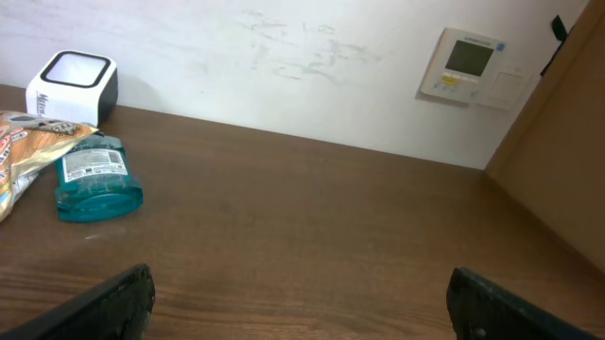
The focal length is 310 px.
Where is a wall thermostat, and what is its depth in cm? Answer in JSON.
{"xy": [465, 72], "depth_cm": 61.1}
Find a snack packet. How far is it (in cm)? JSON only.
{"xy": [39, 138], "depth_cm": 31.4}
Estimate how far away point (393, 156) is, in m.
0.673
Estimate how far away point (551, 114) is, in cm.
60.1
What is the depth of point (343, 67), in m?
0.586
